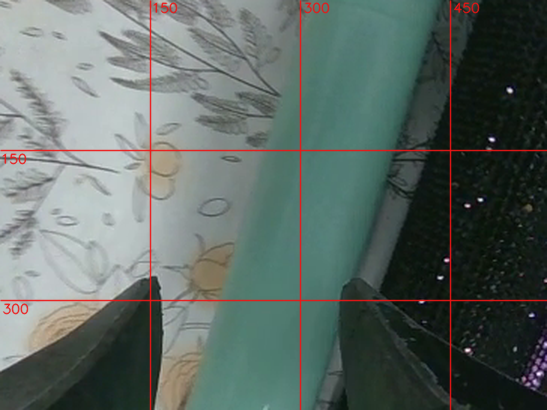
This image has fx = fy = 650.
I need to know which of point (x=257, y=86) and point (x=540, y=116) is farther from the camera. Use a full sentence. Of the pair point (x=257, y=86) and point (x=540, y=116), the one farther out is point (x=257, y=86).
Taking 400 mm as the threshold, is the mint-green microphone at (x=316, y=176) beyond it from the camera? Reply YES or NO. NO.
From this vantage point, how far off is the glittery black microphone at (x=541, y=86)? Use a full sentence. Measured from the camera, the glittery black microphone at (x=541, y=86) is 144 mm away.
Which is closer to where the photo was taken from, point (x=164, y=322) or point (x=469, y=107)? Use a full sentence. When point (x=164, y=322) and point (x=469, y=107) are compared by distance to the camera, the closer is point (x=469, y=107).
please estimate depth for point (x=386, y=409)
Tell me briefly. Point (x=386, y=409) is at a depth of 97 mm.
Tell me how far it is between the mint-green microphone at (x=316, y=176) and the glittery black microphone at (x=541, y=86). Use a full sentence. The distance from the mint-green microphone at (x=316, y=176) to the glittery black microphone at (x=541, y=86) is 54 mm.
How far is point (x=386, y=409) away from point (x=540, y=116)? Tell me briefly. Going straight from point (x=386, y=409) to point (x=540, y=116) covers 81 mm.
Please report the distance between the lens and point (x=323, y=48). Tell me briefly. Looking through the camera, point (x=323, y=48) is about 158 mm away.
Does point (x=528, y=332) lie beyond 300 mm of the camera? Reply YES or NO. NO.
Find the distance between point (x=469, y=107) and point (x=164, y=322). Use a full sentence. The actual distance between point (x=469, y=107) and point (x=164, y=322) is close to 111 mm.
